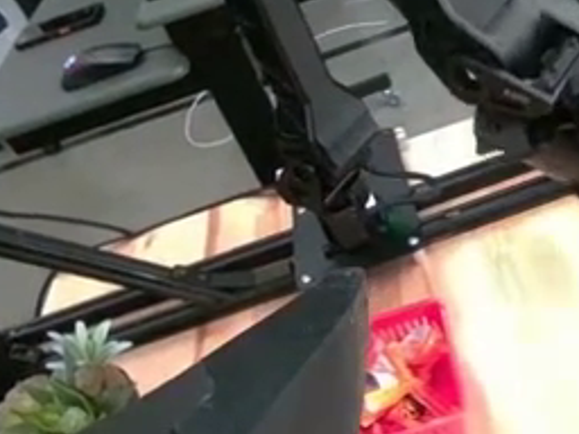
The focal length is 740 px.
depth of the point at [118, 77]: 114.9 cm
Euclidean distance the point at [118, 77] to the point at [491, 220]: 66.5 cm
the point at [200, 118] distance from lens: 305.4 cm
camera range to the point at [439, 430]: 50.3 cm
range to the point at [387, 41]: 291.9 cm
